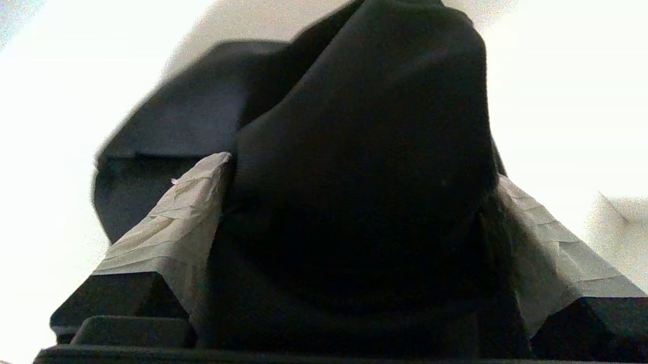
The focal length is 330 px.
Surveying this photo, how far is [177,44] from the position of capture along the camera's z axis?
263 millimetres

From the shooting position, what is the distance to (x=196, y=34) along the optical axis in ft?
0.89

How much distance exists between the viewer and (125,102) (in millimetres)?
248

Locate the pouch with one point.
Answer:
(365,126)

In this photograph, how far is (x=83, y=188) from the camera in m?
0.24
